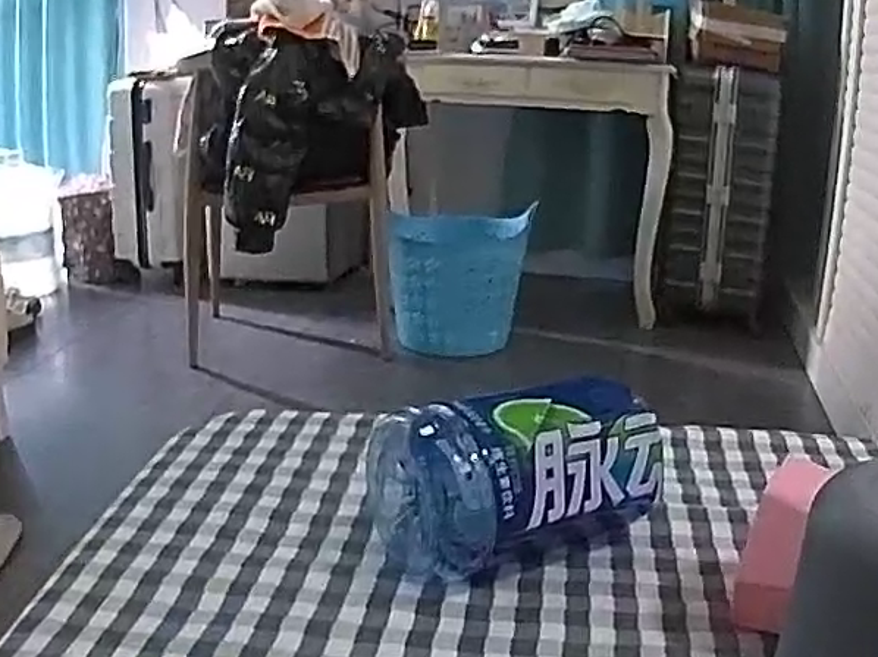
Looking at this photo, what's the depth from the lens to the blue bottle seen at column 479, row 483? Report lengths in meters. roughly 0.334 m
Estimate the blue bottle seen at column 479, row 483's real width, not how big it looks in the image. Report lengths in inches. roughly 2.5 in
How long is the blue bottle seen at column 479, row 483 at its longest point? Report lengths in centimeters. roughly 12.3 cm
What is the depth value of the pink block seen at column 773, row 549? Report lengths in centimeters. roughly 31.3 cm
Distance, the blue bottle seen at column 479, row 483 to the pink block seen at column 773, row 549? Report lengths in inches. roughly 4.3 in
